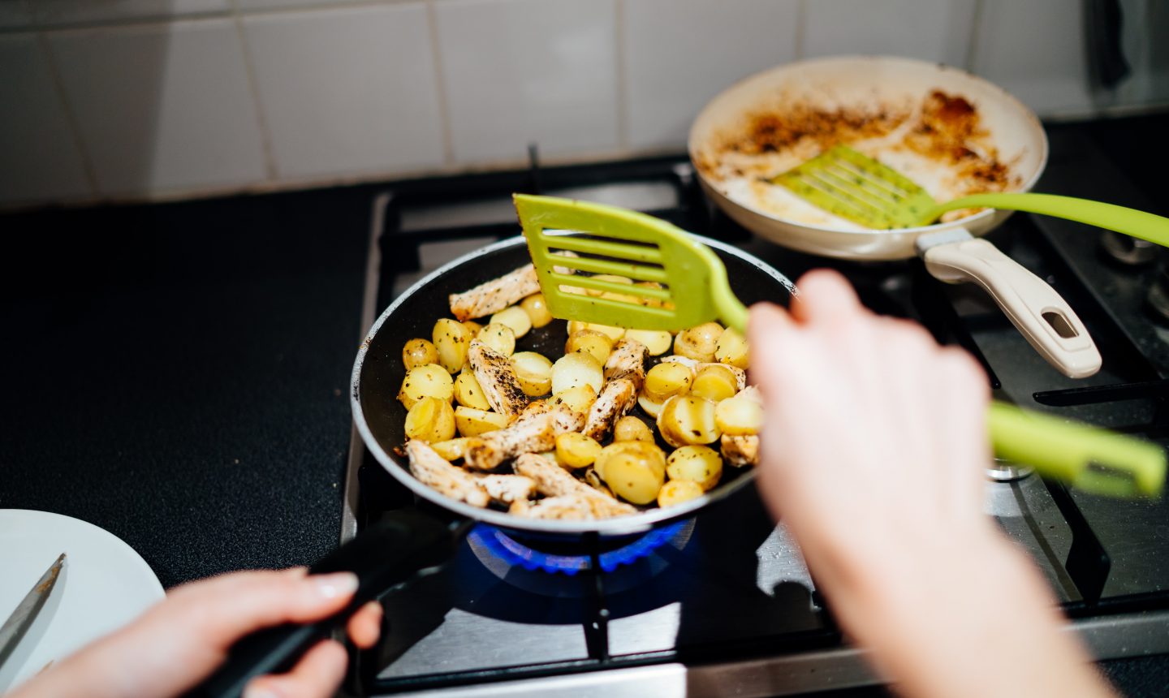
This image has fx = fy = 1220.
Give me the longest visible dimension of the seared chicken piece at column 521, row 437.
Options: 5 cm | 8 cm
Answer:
8 cm
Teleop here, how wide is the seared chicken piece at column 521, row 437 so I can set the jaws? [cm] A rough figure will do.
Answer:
2 cm
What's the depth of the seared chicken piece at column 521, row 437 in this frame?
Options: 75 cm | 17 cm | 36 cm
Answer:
75 cm
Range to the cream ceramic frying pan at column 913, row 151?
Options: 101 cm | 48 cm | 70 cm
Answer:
101 cm
